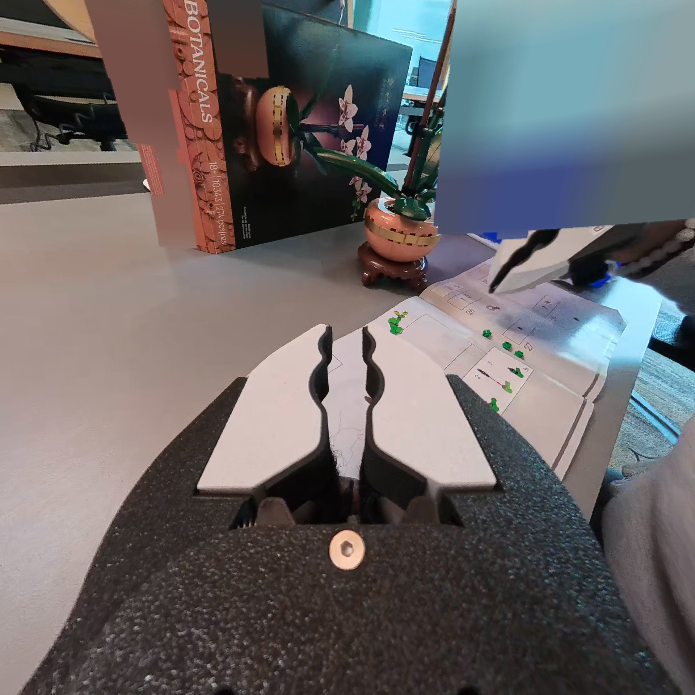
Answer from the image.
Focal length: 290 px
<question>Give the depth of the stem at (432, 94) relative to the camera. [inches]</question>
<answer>Depth: 9.0 inches.</answer>
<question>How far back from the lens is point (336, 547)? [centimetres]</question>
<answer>Maybe 5.1 centimetres.</answer>
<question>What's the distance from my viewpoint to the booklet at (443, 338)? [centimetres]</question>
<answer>The booklet at (443, 338) sits about 26.6 centimetres away.</answer>
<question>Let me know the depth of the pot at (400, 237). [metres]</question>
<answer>0.273 metres.</answer>
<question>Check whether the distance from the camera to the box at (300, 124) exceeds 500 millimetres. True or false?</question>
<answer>false</answer>
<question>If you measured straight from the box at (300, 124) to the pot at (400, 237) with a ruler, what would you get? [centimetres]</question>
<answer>It's about 15.5 centimetres.</answer>
